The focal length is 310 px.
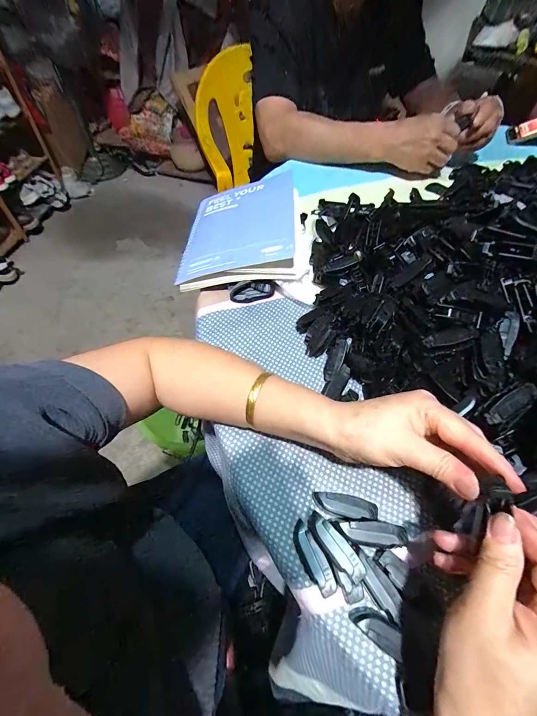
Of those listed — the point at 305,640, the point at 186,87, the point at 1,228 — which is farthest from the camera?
the point at 186,87

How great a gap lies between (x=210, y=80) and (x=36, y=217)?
150.5 centimetres

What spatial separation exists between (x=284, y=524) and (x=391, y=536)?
0.09 m

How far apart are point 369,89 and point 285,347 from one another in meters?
0.89

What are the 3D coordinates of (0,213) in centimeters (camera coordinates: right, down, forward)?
(-150.9, -81.2, 174.5)

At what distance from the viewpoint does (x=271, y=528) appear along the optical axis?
27.4 cm

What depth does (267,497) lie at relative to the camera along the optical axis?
0.935ft

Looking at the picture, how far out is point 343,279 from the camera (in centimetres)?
42.7

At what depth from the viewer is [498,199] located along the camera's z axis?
1.209ft

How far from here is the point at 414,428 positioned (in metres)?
0.22

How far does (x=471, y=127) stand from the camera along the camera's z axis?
1.875 ft

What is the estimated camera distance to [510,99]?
5.125ft

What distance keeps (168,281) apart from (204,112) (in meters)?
0.88

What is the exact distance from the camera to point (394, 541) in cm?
24.0

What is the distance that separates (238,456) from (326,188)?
53.1 centimetres

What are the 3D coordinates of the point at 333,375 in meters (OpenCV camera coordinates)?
(0.072, 0.020, 0.343)

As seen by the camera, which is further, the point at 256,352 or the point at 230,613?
the point at 230,613

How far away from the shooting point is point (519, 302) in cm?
29.3

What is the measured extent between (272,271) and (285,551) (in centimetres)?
31.1

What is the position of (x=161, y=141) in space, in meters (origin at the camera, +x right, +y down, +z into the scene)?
(-0.792, -1.595, 2.286)

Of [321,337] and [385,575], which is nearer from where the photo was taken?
[385,575]

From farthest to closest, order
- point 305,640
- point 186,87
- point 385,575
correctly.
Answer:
point 186,87 → point 305,640 → point 385,575

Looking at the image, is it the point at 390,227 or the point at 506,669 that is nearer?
the point at 506,669
